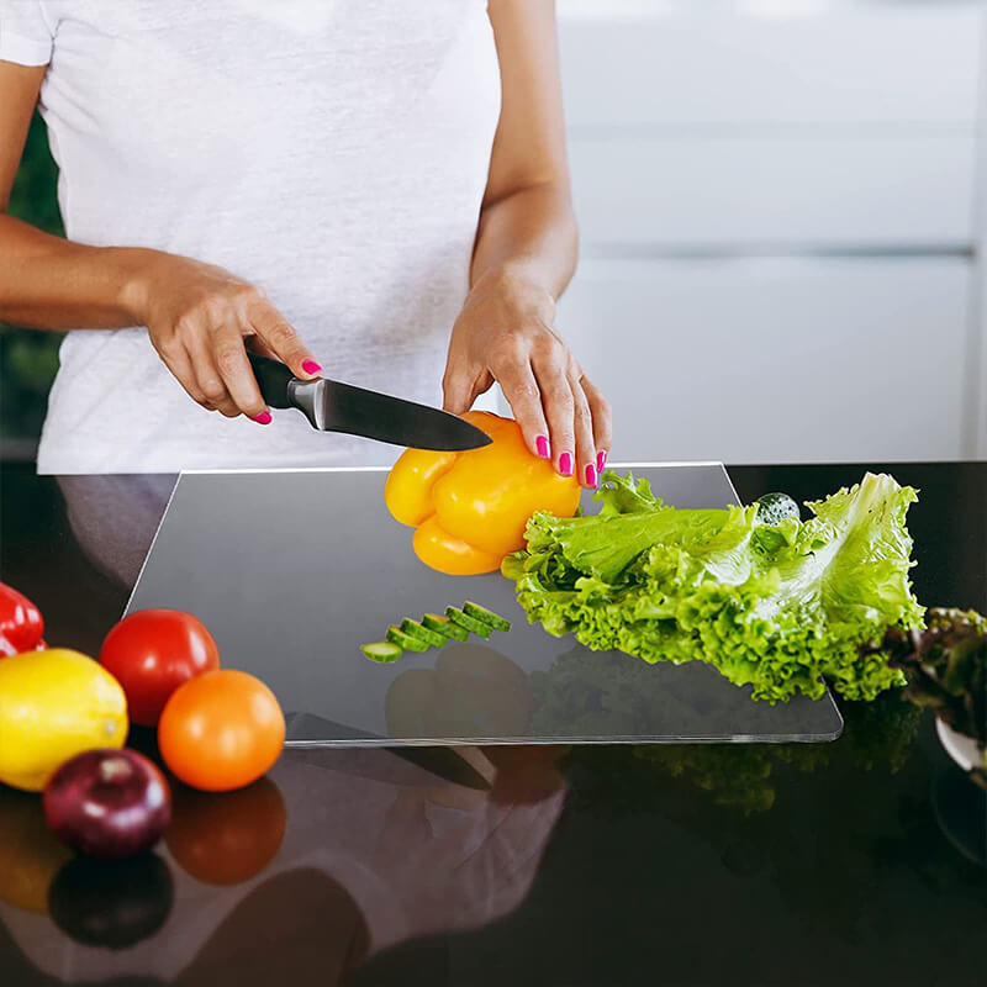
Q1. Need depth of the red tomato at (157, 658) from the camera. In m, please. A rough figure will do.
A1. 1.13 m

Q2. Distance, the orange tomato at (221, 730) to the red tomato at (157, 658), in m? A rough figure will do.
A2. 0.09 m

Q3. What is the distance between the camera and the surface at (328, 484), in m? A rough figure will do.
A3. 1.59 m

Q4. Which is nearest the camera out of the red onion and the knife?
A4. the red onion

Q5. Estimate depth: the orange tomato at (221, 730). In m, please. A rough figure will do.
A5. 1.06 m

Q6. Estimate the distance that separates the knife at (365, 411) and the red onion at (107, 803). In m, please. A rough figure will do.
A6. 0.44 m

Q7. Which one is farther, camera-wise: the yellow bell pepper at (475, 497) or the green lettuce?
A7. the yellow bell pepper

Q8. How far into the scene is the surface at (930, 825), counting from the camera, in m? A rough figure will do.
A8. 1.06 m

